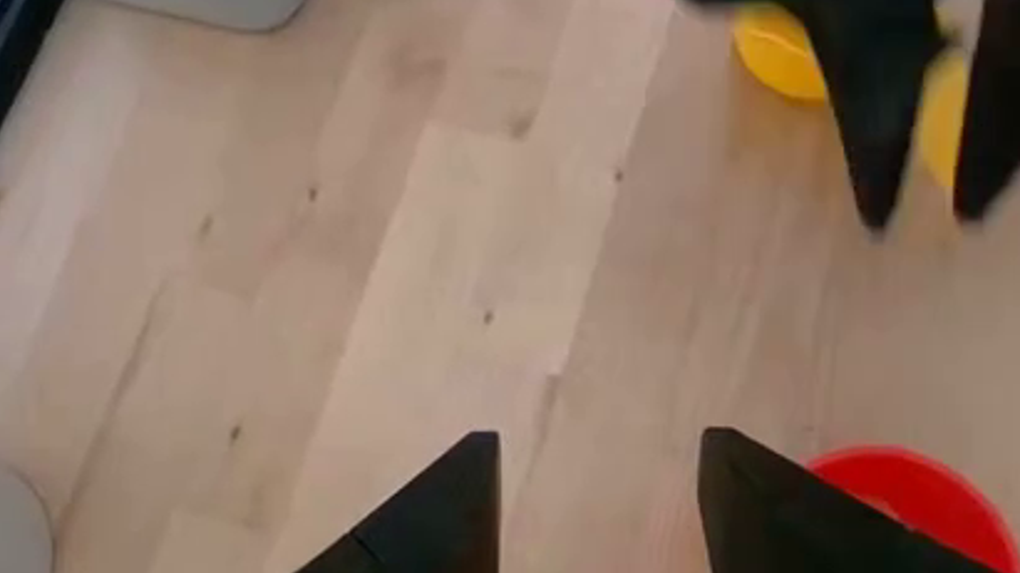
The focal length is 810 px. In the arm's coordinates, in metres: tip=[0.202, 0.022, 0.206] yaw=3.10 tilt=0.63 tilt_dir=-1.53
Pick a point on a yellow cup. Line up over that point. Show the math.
Yellow cup: pixel (787, 53)
Spot straight below the gripper: (596, 524)
Gap right in the picture ≈ 0.083 m
Gap up in the picture ≈ 0.188 m
Picture right, in the arm's axes = (cos(yaw), sin(yaw)) = (cos(3.10), sin(3.10)) = (-0.999, 0.042)
Picture up, in the arm's axes = (-sin(yaw), cos(yaw)) = (-0.042, -0.999)
Move = gap right * picture right + gap up * picture up = 0.083 * (-0.999, 0.042) + 0.188 * (-0.042, -0.999) = (-0.091, -0.184) m
New position = tip + move = (0.202, 0.022) + (-0.091, -0.184) = (0.111, -0.162) m
Length of the move = sqrt((-0.091)^2 + (-0.184)^2) = 0.205 m
Lined up before the move (within 0.02 m)? 0.205 >= 0.02, so no
